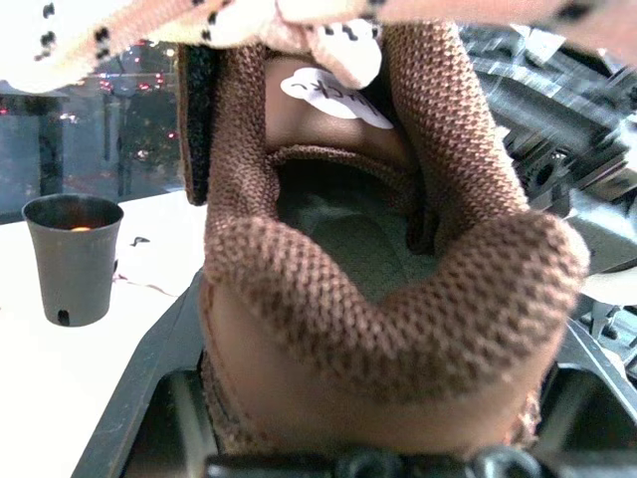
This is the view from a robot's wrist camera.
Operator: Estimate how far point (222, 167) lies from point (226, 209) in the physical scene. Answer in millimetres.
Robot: About 9 mm, straight-line.
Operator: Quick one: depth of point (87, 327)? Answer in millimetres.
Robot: It's roughly 398 mm from the lens.
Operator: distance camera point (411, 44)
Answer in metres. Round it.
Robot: I'd estimate 0.07 m.
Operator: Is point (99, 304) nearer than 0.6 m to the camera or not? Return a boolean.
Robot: True
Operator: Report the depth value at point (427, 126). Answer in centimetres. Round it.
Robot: About 7 cm.
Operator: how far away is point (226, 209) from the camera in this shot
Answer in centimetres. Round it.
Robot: It's roughly 6 cm from the lens.
